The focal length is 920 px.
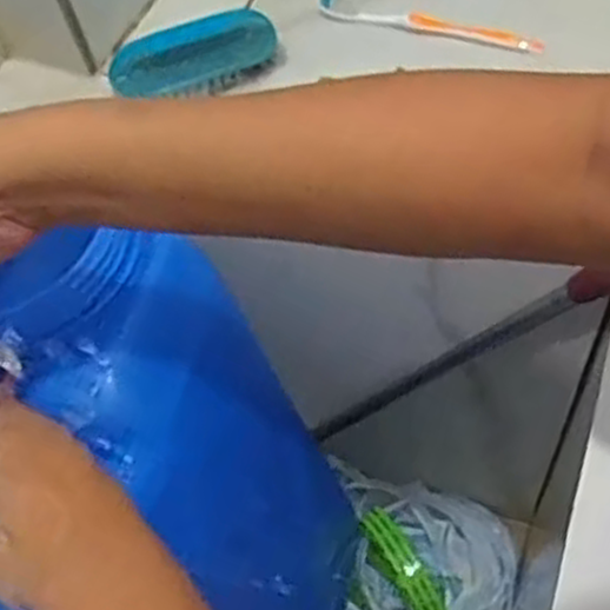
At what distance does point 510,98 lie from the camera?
0.321 m

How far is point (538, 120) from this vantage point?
316mm

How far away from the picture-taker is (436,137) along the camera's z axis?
32.3 centimetres

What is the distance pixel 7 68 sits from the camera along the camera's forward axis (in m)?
0.731

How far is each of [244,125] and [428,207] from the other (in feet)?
0.242

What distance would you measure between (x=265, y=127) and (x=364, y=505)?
2.018 ft

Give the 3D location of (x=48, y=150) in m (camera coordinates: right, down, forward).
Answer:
(-0.090, -0.055, 0.334)

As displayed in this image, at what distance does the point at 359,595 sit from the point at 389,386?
0.211 meters

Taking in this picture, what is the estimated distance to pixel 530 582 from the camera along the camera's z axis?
2.726 feet

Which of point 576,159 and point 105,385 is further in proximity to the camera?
point 105,385

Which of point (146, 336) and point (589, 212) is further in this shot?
point (146, 336)

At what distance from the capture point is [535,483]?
0.879 meters

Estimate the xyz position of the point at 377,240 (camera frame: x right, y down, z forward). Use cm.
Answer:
(2.9, -2.5, 35.7)

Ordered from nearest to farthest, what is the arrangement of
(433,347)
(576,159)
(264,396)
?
(576,159), (264,396), (433,347)

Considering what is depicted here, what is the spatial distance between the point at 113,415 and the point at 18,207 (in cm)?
18.0

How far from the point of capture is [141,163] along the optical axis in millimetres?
338

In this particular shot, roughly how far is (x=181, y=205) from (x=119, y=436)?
19.5cm

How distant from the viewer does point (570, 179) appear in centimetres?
31.7

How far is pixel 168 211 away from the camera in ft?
1.151

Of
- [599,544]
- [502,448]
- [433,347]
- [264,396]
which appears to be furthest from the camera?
[502,448]

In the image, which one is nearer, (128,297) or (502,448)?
(128,297)

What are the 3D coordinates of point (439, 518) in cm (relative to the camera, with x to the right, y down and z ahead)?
(13.0, 20.5, 87.9)

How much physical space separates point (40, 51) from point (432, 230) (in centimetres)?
46.4
